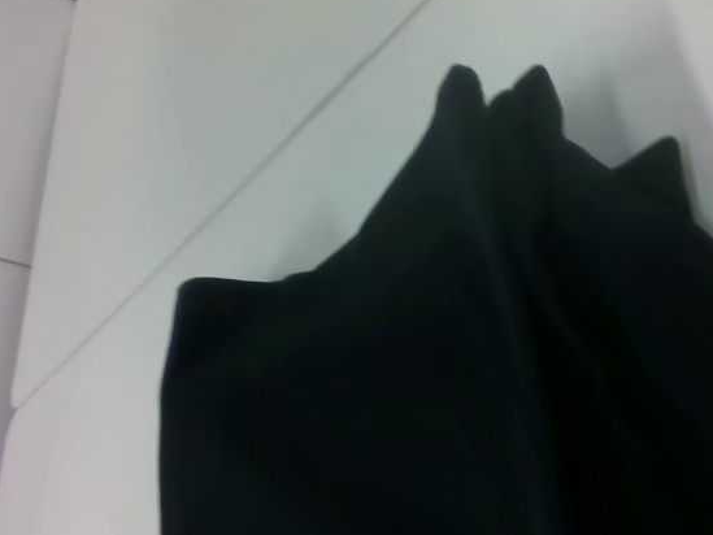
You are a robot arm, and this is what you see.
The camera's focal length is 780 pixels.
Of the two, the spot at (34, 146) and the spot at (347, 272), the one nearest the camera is the spot at (347, 272).
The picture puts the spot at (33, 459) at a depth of 71.4 centimetres.
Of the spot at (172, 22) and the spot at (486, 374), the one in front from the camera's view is the spot at (486, 374).
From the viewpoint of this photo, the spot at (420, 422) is 28.6 centimetres away.
